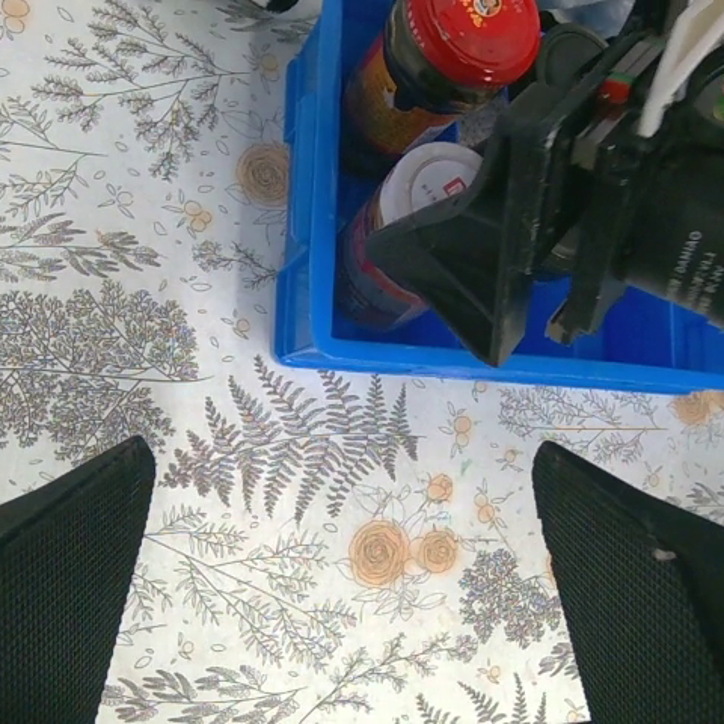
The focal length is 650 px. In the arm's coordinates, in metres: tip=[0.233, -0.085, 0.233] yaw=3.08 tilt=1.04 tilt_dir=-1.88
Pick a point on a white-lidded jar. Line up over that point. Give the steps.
White-lidded jar: pixel (433, 172)
Where the gripper would land: (191, 447)
Gap right in the picture ≈ 0.076 m
Gap up in the picture ≈ 0.115 m
Picture right, in the arm's axes = (cos(yaw), sin(yaw)) = (cos(3.08), sin(3.08)) = (-0.998, 0.062)
Picture up, in the arm's axes = (-sin(yaw), cos(yaw)) = (-0.062, -0.998)
Move = gap right · picture right + gap up · picture up = 0.076 · (-0.998, 0.062) + 0.115 · (-0.062, -0.998) = (-0.083, -0.110) m
Target = tip + move = (0.233, -0.085) + (-0.083, -0.110) = (0.150, -0.195) m
Distance to move = √((-0.083)² + (-0.110)²) = 0.138 m
Lined up already (within 0.02 m)? 0.138 ≥ 0.02, so no
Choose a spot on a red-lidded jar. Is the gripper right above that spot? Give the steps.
Red-lidded jar: pixel (456, 46)
Where the gripper would land: (191, 447)
Gap right in the picture ≈ 0.084 m
Gap up in the picture ≈ 0.170 m
Picture right, in the arm's axes = (cos(yaw), sin(yaw)) = (cos(3.08), sin(3.08)) = (-0.998, 0.062)
Picture up, in the arm's axes = (-sin(yaw), cos(yaw)) = (-0.062, -0.998)
Move = gap right · picture right + gap up · picture up = 0.084 · (-0.998, 0.062) + 0.170 · (-0.062, -0.998) = (-0.094, -0.164) m
Target = tip + move = (0.233, -0.085) + (-0.094, -0.164) = (0.139, -0.249) m
Distance to move = √((-0.094)² + (-0.164)²) = 0.189 m
Lined up (within 0.02 m)? 0.189 ≥ 0.02, so no
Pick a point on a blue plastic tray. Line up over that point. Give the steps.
Blue plastic tray: pixel (668, 358)
Where the gripper would land: (191, 447)
Gap right in the picture ≈ 0.292 m
Gap up in the picture ≈ 0.057 m
Picture right, in the arm's axes = (cos(yaw), sin(yaw)) = (cos(3.08), sin(3.08)) = (-0.998, 0.062)
Picture up, in the arm's axes = (-sin(yaw), cos(yaw)) = (-0.062, -0.998)
Move = gap right · picture right + gap up · picture up = 0.292 · (-0.998, 0.062) + 0.057 · (-0.062, -0.998) = (-0.295, -0.039) m
Target = tip + move = (0.233, -0.085) + (-0.295, -0.039) = (-0.062, -0.124) m
Distance to move = √((-0.295)² + (-0.039)²) = 0.298 m
Lined up already (within 0.02 m)? 0.298 ≥ 0.02, so no
